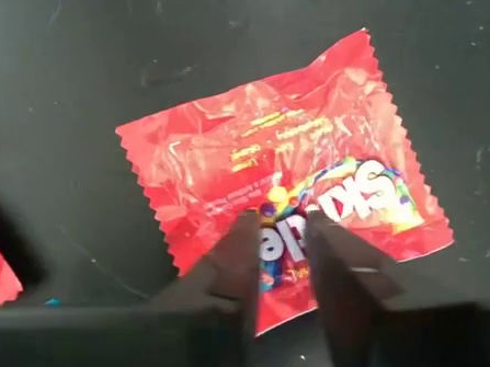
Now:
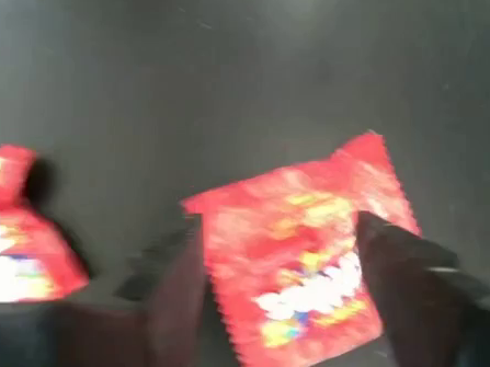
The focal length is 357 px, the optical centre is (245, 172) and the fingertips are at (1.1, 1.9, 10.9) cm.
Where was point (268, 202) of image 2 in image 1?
[225, 124]
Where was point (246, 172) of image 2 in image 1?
[201, 94]
